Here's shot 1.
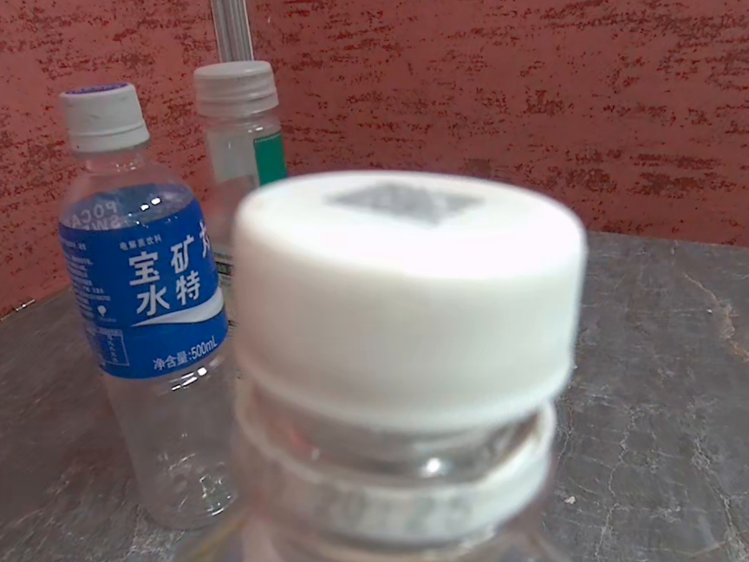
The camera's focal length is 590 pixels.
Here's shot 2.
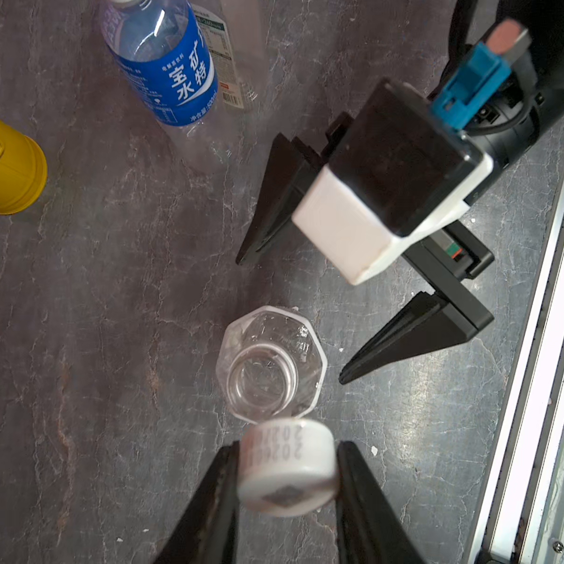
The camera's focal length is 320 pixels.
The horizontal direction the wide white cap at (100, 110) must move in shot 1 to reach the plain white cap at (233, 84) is right.
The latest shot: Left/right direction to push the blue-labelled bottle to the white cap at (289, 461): right.
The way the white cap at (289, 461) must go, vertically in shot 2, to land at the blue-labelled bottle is up.
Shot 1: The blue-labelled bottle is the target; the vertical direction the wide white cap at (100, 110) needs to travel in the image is down.
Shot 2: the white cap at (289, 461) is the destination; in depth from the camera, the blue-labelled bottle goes closer
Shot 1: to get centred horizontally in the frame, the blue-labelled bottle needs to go right.
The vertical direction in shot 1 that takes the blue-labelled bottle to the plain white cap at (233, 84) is up.
